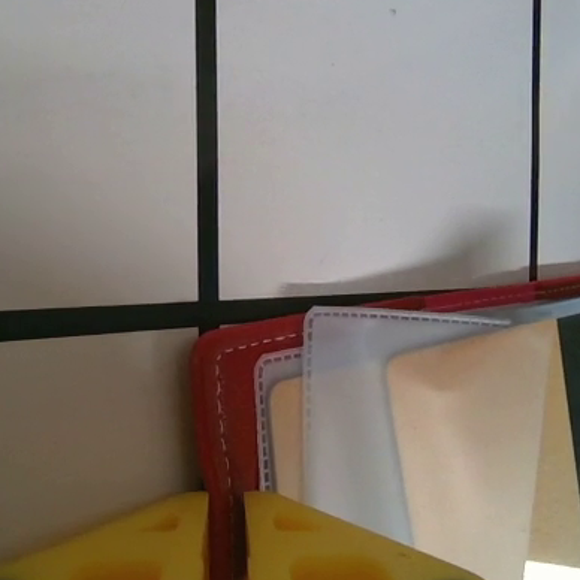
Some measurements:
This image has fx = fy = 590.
Input: In the wrist-mounted camera's picture, how far above or below the tool's aim does the red card holder at (226, 353) appear in centimetres? Number only. Use signs: + is up.
Output: +2.5
